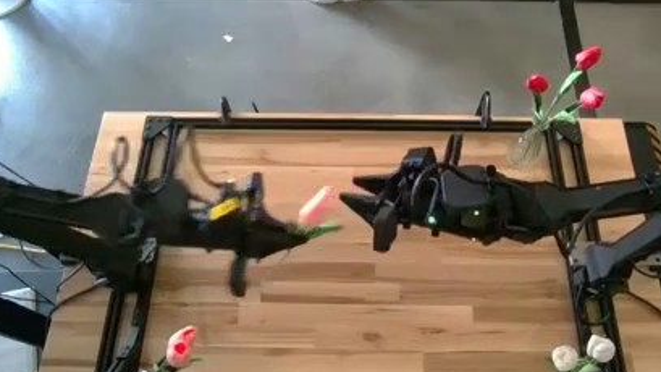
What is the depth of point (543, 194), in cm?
66.4
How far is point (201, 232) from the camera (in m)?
0.701
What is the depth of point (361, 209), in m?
0.715
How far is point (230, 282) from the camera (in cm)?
66.8
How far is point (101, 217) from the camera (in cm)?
71.0
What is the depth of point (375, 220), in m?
0.640
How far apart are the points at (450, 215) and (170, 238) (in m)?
0.383
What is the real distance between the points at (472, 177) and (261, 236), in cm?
29.5
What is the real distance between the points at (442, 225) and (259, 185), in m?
0.267
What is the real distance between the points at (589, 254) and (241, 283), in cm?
62.6
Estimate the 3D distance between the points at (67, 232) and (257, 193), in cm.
34.4
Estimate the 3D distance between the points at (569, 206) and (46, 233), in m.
0.783
